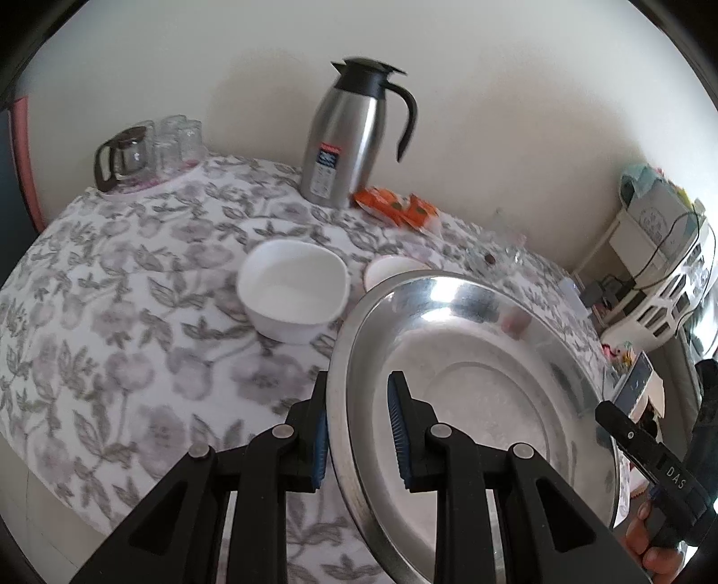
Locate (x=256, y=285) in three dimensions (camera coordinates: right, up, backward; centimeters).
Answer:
(-11.7, 2.8, -30.3)

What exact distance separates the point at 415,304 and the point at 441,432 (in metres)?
0.106

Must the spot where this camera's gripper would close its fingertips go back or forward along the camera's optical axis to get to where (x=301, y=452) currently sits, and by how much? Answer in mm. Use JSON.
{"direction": "back", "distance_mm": 57}

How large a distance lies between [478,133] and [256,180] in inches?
18.72

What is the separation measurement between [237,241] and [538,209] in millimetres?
691

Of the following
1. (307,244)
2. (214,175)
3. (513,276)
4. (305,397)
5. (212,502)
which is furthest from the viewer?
(513,276)

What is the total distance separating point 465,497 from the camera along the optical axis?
51mm

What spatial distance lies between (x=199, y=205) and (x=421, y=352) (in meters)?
0.430

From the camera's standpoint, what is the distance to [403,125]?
1.556 ft

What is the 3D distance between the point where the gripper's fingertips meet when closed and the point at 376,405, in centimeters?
2.2

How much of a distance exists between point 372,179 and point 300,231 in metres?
0.265

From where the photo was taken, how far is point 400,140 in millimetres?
383

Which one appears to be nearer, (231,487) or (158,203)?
(231,487)

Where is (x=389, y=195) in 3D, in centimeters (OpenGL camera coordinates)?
(5.8, 20.9, -47.5)

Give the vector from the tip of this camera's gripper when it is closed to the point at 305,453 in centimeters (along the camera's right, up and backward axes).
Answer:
(-1.5, -0.8, 5.7)

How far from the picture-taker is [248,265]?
0.872 ft

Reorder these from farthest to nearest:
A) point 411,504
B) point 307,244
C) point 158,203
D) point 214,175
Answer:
point 214,175
point 158,203
point 307,244
point 411,504

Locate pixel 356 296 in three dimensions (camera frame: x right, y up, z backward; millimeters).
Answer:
(-2, 17, -357)

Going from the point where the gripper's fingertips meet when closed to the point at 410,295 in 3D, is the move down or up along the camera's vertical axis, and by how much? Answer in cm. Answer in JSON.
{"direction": "up", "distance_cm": 4.3}

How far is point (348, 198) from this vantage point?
46.3cm

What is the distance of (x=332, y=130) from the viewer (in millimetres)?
368

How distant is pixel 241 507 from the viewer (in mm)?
48

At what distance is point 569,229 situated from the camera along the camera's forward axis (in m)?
0.590

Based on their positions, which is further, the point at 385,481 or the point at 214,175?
the point at 214,175

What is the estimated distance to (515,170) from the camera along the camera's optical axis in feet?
1.668

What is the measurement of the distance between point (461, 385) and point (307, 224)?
34.8 cm
